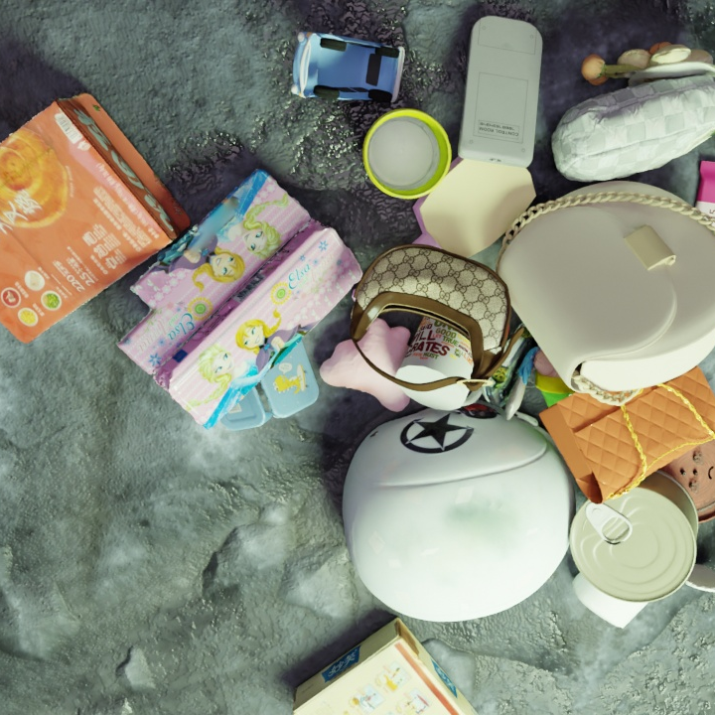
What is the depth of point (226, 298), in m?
0.860
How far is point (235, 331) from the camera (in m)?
0.924
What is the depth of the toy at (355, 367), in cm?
97.1
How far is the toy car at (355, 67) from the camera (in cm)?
86.6
